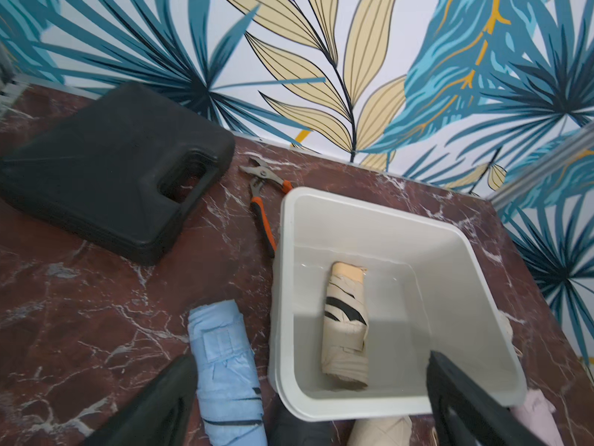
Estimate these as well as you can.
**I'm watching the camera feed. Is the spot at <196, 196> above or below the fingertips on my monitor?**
above

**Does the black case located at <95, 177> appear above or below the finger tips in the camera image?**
above

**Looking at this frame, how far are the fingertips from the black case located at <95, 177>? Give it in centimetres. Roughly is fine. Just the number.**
34

